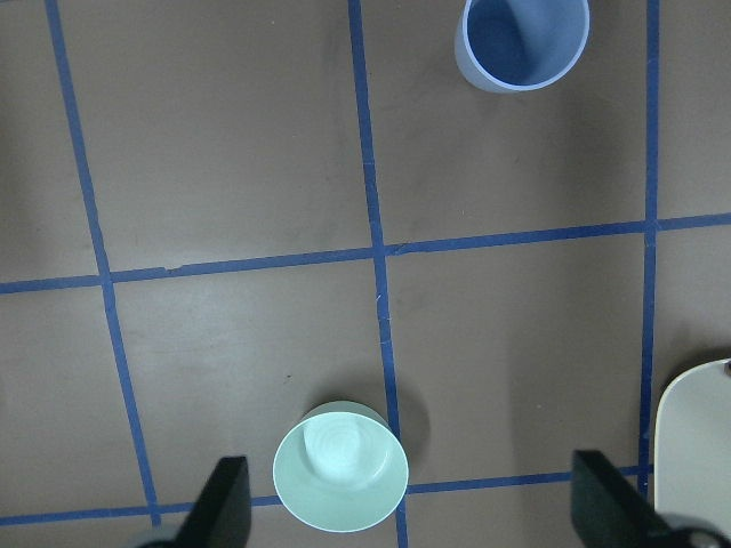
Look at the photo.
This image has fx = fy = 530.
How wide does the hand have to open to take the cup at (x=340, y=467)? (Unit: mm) 112 millimetres.
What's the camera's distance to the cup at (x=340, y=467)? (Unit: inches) 19.9 inches.
